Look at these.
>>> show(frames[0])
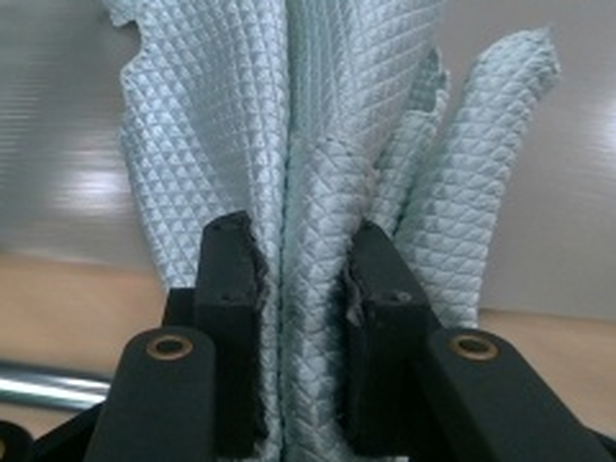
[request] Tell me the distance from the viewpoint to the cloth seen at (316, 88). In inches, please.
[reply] 3.5
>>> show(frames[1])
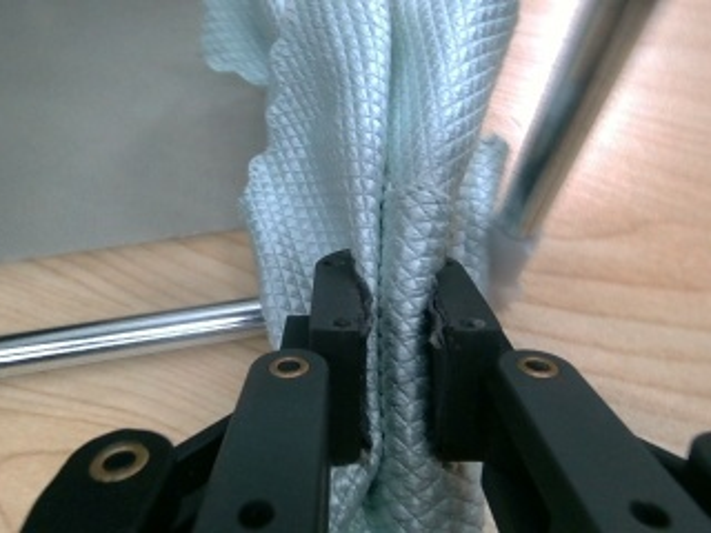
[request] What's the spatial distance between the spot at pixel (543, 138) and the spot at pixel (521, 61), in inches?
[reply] 4.5
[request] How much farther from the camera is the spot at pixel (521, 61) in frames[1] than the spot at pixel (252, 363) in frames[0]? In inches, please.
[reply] 4.4
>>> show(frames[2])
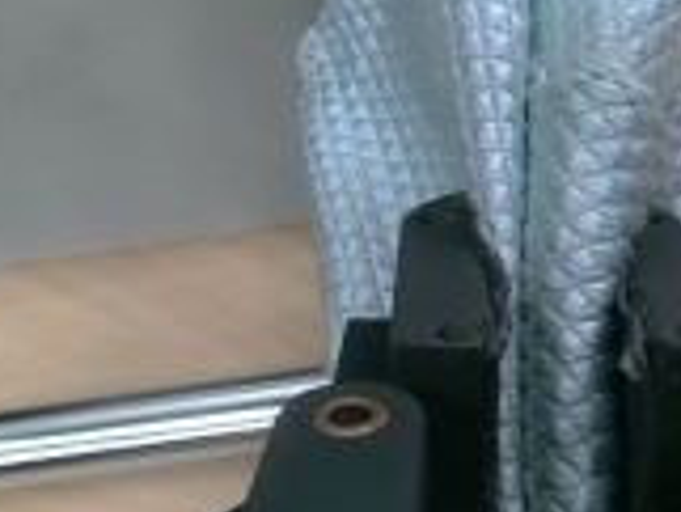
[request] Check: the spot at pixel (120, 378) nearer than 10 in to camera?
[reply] yes
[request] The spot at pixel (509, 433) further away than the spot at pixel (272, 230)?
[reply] no
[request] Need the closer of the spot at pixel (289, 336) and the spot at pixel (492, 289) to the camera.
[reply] spot at pixel (492, 289)
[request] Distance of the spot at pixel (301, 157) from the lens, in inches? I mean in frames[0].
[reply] 3.4
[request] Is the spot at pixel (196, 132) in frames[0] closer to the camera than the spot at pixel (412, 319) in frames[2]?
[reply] no
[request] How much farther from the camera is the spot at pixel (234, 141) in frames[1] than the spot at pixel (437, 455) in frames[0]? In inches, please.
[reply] 3.5
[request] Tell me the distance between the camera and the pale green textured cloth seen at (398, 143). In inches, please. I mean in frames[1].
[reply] 3.4
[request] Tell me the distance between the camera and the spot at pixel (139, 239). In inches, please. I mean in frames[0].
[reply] 4.7
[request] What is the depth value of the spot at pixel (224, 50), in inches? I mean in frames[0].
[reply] 3.6
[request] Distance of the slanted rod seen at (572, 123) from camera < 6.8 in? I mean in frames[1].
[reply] yes
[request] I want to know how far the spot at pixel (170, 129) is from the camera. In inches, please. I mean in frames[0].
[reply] 3.9
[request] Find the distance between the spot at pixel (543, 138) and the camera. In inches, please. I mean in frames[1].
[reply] 3.5
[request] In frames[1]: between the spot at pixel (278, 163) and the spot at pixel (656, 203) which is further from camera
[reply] spot at pixel (656, 203)
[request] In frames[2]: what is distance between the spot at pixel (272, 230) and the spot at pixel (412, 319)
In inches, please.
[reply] 2.6
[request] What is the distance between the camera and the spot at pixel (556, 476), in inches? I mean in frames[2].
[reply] 3.1
